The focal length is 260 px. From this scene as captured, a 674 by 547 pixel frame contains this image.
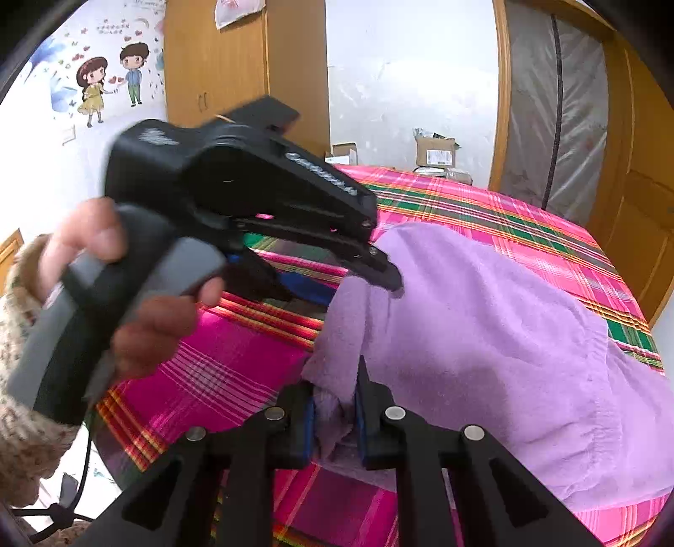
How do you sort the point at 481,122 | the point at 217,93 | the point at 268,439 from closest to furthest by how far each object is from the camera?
the point at 268,439, the point at 217,93, the point at 481,122

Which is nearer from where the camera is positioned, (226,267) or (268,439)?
(268,439)

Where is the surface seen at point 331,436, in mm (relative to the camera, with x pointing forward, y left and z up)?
(100, 1, -61)

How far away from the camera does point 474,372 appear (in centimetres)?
13.7

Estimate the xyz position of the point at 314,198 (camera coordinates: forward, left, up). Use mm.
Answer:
(100, 8, 39)

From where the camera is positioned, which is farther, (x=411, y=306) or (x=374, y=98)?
(x=374, y=98)

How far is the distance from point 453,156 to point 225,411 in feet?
4.373

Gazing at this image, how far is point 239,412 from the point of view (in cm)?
14.2

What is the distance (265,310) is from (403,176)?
0.510 metres

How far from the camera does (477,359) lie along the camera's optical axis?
0.466 feet

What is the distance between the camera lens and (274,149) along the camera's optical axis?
87mm

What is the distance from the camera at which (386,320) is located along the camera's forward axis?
16.7 centimetres

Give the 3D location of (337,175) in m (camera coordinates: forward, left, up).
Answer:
(0.104, -0.001, 0.051)

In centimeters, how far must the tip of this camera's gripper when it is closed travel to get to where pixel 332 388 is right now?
2.9

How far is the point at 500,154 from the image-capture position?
987mm

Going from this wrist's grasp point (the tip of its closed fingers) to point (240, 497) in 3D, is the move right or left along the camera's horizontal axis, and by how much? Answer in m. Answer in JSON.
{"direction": "left", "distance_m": 0.023}

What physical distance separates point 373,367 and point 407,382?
2.3cm

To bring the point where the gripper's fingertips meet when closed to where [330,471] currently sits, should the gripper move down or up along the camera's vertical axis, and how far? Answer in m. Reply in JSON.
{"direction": "down", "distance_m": 0.057}

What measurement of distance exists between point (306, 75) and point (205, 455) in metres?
1.457

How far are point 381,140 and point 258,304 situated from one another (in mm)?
1385

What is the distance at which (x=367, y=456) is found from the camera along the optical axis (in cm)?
6.6

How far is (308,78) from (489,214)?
1191mm

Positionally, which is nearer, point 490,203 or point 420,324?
point 420,324

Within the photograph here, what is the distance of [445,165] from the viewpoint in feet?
3.493

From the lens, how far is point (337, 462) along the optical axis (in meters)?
0.110

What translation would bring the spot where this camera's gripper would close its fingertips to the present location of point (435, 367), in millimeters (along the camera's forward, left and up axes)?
(16, -60, -8)

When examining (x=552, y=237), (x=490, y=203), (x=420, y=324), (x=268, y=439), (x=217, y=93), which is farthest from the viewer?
(x=217, y=93)
